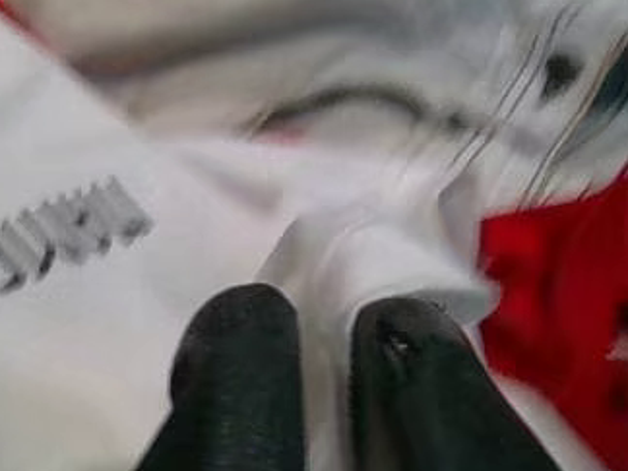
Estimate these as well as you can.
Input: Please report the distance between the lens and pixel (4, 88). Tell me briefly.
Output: Seen from the camera, pixel (4, 88) lies at a depth of 23.4 centimetres.
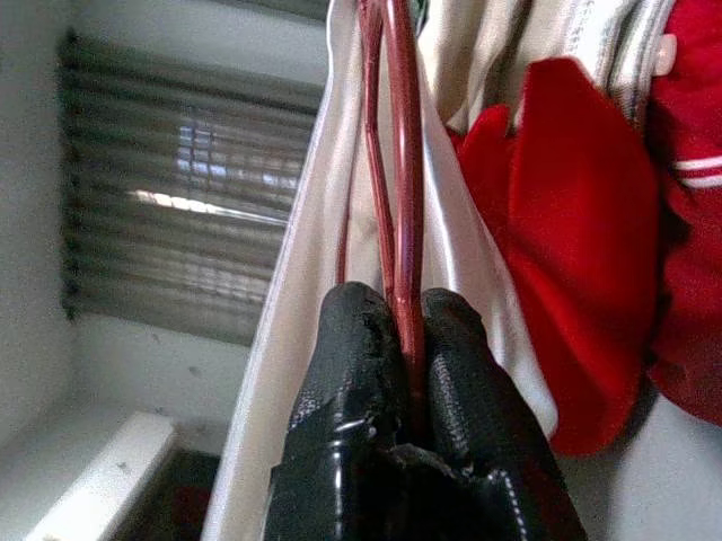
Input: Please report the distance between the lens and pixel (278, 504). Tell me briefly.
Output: Seen from the camera, pixel (278, 504) lies at a depth of 5.9 centimetres.
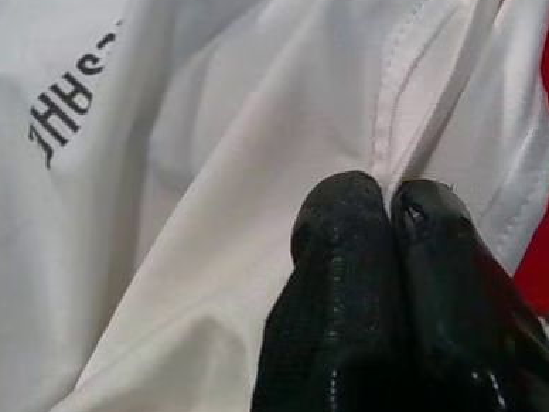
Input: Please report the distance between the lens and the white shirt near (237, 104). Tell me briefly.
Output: Seen from the camera, the white shirt near (237, 104) lies at a depth of 13.2 centimetres.
